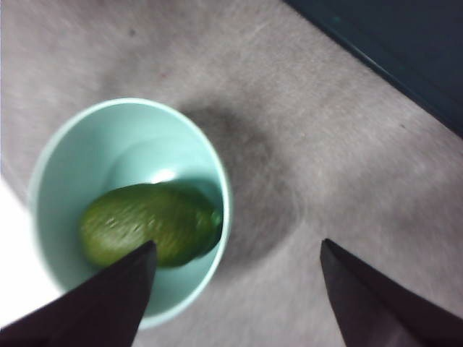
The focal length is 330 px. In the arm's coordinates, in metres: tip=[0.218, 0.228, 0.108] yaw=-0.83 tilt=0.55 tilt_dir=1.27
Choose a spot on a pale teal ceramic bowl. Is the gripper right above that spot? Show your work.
Pale teal ceramic bowl: at (121, 142)
Spot straight below the gripper: (278, 232)
Gap right in the image ≈ -0.097 m
Gap up in the image ≈ 0.057 m
Image right, in the arm's axes = (cos(yaw), sin(yaw)) = (cos(-0.83), sin(-0.83)) = (0.675, -0.738)
Image up, in the arm's axes = (-sin(yaw), cos(yaw)) = (0.738, 0.675)
Move = gap right × image right + gap up × image up = -0.097 × (0.675, -0.738) + 0.057 × (0.738, 0.675) = (-0.023, 0.110) m
Target = tip + move = (0.218, 0.228) + (-0.023, 0.110) = (0.195, 0.338) m
Length of the move = √((-0.023)² + 0.110²) = 0.112 m
Lined up (within 0.02 m)? 0.112 ≥ 0.02, so no
